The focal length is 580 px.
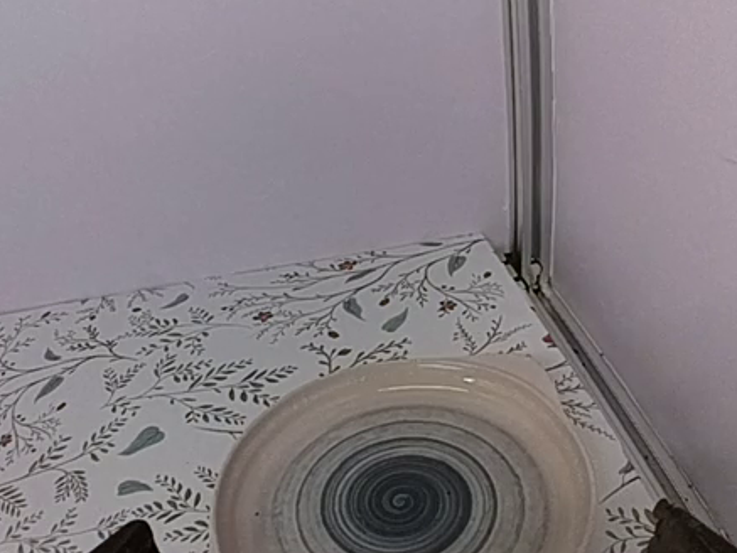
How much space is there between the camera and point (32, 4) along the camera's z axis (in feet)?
1.227

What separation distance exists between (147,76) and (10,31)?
13.0 centimetres

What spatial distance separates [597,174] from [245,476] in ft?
0.998

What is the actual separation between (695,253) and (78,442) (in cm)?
39.5

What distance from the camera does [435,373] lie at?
330 mm

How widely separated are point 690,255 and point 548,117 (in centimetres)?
19.9

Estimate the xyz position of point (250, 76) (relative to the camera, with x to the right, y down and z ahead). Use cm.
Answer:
(-9.4, -15.7, 43.0)

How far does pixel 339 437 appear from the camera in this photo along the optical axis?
311 millimetres

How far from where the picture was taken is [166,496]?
11.65 inches

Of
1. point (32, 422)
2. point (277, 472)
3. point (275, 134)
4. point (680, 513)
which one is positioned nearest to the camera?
point (680, 513)

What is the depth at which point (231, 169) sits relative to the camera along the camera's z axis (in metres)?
0.466

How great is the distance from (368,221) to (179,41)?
0.223 metres

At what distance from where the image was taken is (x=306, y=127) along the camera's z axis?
456mm

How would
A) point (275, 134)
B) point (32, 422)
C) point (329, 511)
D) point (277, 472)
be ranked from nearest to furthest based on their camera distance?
point (329, 511) < point (277, 472) < point (32, 422) < point (275, 134)

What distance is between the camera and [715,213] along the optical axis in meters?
0.254

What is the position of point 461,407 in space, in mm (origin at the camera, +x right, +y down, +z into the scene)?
(52, 74, 317)

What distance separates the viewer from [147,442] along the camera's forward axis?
0.336 metres

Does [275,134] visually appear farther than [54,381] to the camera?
Yes

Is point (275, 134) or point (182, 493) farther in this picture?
point (275, 134)

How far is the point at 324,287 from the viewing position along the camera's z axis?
0.472 m

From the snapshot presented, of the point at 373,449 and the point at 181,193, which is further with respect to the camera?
the point at 181,193

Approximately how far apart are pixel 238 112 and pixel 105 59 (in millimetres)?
120

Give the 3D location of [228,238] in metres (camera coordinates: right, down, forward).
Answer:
(-0.123, -0.033, 0.496)
